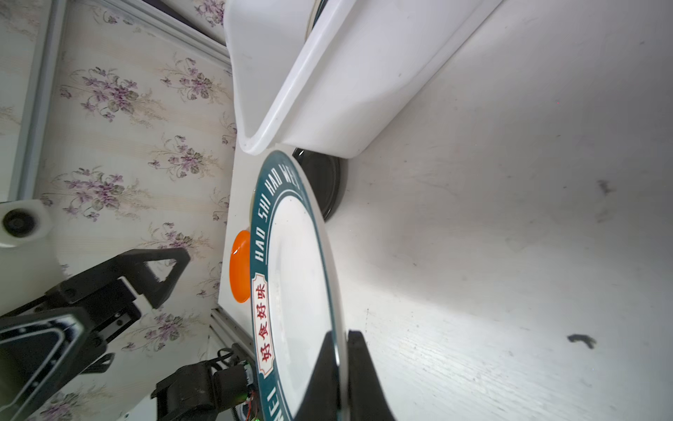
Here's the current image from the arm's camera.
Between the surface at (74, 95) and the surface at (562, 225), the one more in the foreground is the surface at (562, 225).
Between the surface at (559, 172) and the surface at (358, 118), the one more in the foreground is the surface at (559, 172).
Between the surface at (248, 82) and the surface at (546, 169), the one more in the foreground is the surface at (546, 169).
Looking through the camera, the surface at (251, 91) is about 11.0 inches away.
